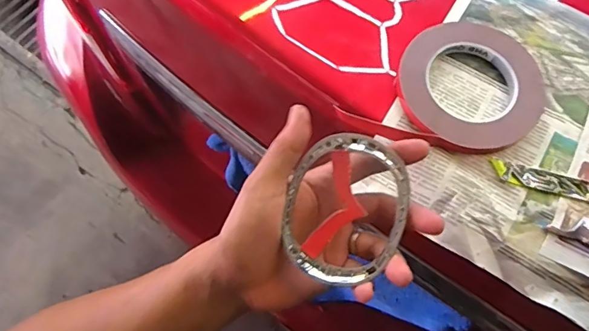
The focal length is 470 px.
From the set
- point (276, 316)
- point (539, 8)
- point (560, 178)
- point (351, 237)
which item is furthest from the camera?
point (276, 316)

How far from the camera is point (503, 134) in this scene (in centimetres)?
39.5

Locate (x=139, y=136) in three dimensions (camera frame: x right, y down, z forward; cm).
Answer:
(-32.2, -6.1, 96.9)

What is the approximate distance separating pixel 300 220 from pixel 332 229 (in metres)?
0.03

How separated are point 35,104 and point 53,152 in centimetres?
24.6

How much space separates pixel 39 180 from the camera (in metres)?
1.61

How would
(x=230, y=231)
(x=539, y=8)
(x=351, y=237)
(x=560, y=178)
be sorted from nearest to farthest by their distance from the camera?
1. (x=230, y=231)
2. (x=351, y=237)
3. (x=560, y=178)
4. (x=539, y=8)

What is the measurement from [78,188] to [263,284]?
4.914 feet

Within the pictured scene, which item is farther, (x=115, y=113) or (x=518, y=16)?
(x=115, y=113)

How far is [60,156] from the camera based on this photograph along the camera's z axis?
5.360ft

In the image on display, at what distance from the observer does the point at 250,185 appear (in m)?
0.32

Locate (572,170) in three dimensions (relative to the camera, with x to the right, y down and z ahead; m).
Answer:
(0.236, 0.004, 0.396)

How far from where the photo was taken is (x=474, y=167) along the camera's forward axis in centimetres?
39.3

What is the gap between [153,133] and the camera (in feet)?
3.09

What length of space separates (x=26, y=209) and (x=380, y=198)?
1594 mm

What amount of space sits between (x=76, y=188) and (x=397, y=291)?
4.393 feet

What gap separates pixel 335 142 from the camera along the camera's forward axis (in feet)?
1.07

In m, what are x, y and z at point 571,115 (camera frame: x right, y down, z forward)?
(0.247, -0.045, 0.416)

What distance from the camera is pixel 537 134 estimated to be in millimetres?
407

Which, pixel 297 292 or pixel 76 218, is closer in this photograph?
pixel 297 292

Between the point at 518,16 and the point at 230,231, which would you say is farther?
the point at 518,16

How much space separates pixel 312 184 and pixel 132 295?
0.17m

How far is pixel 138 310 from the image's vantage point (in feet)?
1.15
